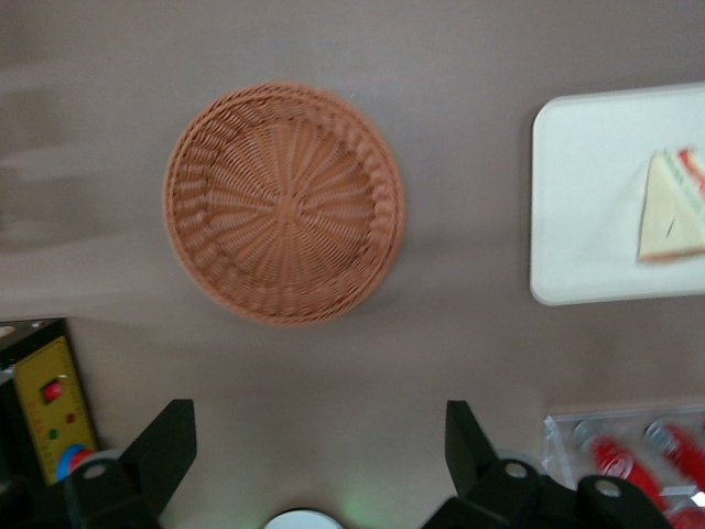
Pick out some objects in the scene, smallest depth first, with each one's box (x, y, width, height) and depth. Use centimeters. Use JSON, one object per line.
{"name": "white rectangular tray", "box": [531, 83, 174, 222], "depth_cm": 54.3}
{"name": "brown wicker basket", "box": [164, 83, 240, 242], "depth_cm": 55.7}
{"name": "yellow and black box", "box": [0, 319, 98, 167], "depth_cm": 56.1}
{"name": "red bottle", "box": [574, 422, 95, 89], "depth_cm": 57.2}
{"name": "red bottle", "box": [644, 420, 61, 70], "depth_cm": 61.3}
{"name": "clear plastic container", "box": [543, 404, 162, 105], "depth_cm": 65.7}

